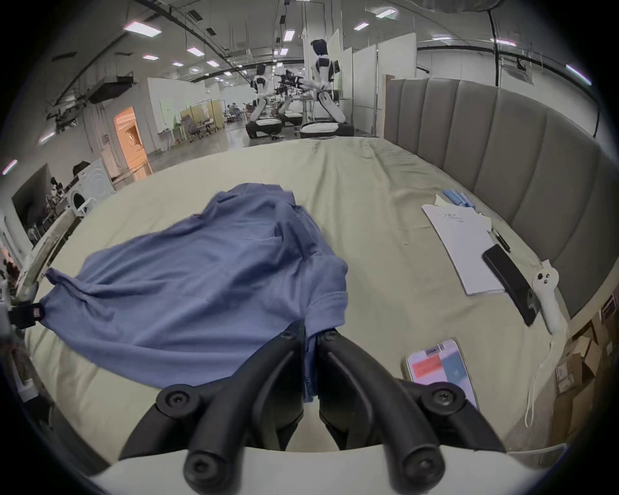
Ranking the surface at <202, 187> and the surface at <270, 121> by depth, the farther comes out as the surface at <270, 121>.
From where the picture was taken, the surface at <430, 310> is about 18.5 cm away.
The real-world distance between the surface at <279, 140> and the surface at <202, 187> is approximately 303.4 cm.
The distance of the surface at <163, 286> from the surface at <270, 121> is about 387.8 cm.
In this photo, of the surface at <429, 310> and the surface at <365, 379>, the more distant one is the surface at <429, 310>.
